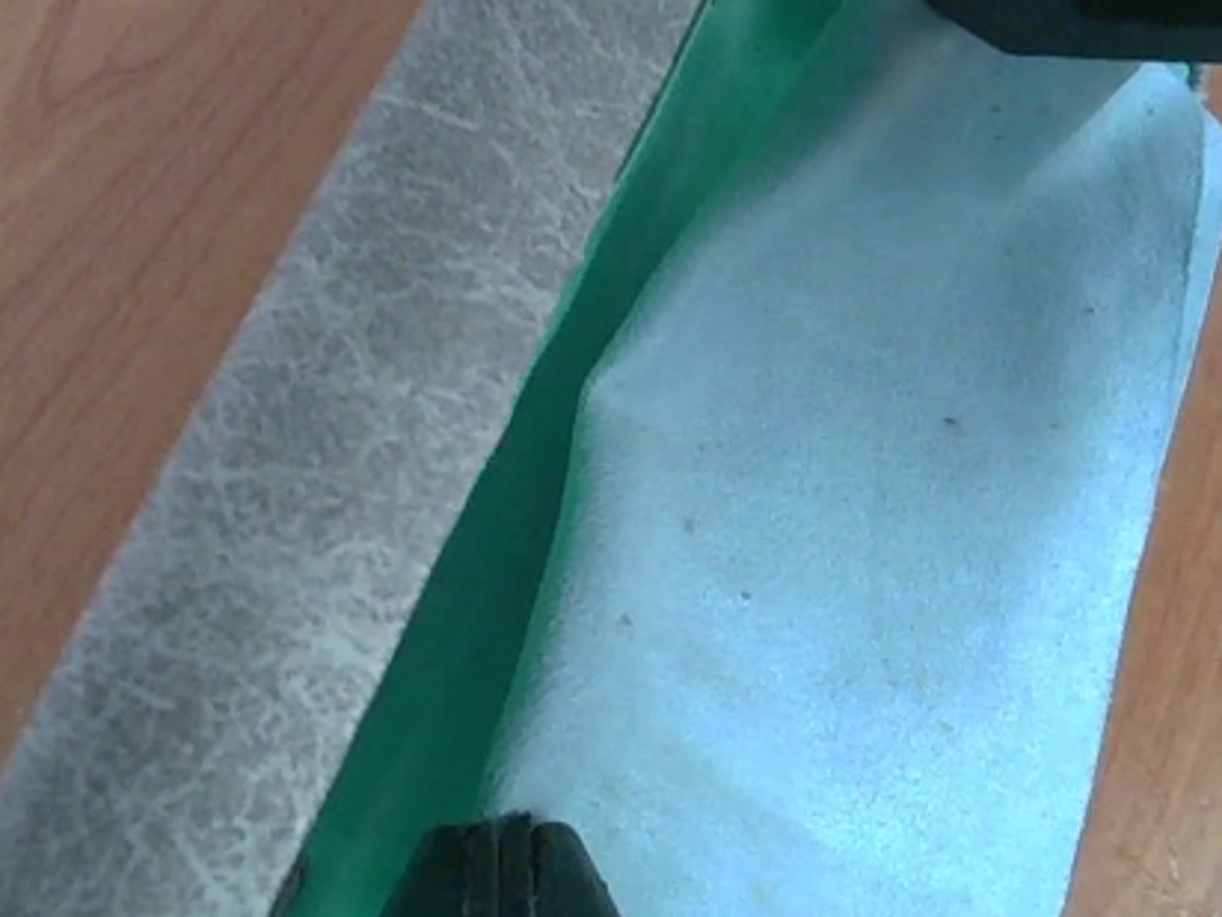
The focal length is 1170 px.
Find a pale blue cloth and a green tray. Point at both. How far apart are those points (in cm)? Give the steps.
Pale blue cloth: at (876, 428), depth ≈ 12.9 cm
Green tray: at (407, 781), depth ≈ 13.5 cm
Gap in the image plane ≈ 6.6 cm
Depth gap = 13.5 − 12.9 = 0.6 cm
Total distance = √(gap in the image plane² + depth gap²) = √(6.6² + 0.6²) = 6.6 cm
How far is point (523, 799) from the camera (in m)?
0.10
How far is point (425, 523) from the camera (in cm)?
6.9
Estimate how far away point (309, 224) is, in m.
0.07
